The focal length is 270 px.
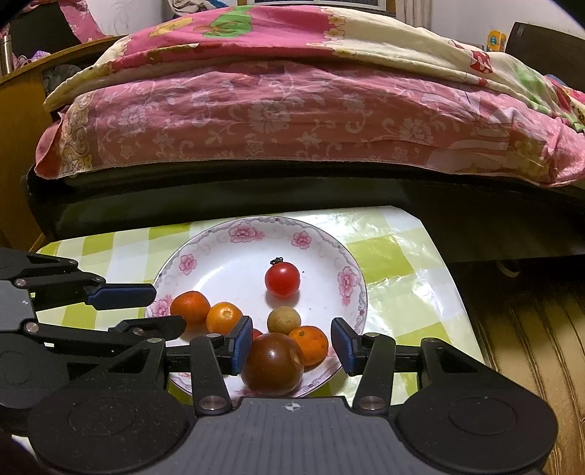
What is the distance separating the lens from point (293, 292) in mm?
220

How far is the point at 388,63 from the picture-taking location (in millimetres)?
232

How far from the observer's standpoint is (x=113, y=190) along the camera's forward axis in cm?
28.6

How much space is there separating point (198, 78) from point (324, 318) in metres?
0.28

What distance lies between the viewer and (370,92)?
232 mm

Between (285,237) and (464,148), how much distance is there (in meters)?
0.24

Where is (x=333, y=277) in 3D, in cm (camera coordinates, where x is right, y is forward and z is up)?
(3.4, 23.1, -1.7)

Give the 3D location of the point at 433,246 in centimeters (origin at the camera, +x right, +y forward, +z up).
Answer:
(15.0, 26.4, 1.2)

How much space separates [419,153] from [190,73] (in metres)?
0.28

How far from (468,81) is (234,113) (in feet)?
0.97

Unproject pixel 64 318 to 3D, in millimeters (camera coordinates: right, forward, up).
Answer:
(-255, 216, -67)

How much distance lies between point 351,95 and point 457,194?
181 mm

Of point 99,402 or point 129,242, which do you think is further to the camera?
point 129,242

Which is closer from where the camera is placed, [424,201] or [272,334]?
[272,334]

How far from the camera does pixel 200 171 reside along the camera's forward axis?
0.29 meters

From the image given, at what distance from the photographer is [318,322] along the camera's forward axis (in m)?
0.21

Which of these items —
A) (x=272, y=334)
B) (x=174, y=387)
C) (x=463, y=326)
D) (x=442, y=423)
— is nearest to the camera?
(x=442, y=423)

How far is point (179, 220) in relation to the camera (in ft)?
1.02

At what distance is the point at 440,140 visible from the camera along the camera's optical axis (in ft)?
0.83

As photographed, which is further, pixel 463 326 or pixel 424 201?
pixel 424 201

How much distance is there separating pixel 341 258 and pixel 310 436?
19.2cm

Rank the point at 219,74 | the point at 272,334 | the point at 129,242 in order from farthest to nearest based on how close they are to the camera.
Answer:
the point at 129,242
the point at 219,74
the point at 272,334

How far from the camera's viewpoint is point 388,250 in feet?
0.87
